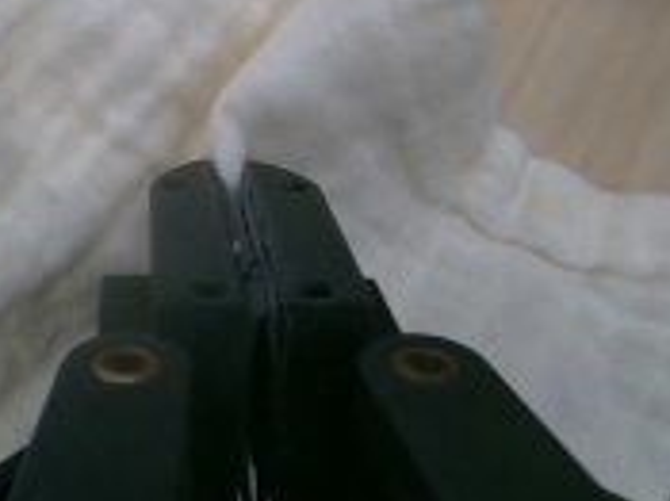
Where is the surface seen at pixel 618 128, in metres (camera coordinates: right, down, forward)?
(0.044, -0.020, 0.144)

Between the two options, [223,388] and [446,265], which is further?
[446,265]

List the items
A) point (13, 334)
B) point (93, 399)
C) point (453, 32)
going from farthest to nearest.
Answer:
point (453, 32) > point (13, 334) > point (93, 399)

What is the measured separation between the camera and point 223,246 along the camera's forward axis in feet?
0.279

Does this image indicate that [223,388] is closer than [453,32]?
Yes

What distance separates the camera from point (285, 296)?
3.04 inches

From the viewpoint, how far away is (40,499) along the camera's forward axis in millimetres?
56

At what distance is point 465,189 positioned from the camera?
115mm

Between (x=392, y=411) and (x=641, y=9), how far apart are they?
0.114 metres

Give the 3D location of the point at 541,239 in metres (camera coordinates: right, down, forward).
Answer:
(0.025, -0.002, 0.112)

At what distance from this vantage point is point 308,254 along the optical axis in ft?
0.275

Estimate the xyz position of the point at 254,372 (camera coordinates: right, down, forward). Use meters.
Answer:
(-0.008, 0.011, 0.079)

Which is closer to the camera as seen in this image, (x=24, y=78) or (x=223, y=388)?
(x=223, y=388)

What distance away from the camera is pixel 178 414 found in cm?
6.5

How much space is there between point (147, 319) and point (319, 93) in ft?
0.127

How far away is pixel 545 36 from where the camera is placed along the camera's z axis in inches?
5.83

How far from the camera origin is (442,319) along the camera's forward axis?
0.103 metres

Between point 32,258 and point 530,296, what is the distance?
2.33 inches

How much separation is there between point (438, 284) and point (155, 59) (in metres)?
0.045

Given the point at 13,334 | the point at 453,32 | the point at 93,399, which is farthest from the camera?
the point at 453,32

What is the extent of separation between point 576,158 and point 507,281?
31 millimetres

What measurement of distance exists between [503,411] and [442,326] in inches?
1.33

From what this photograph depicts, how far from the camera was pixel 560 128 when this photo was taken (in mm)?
139
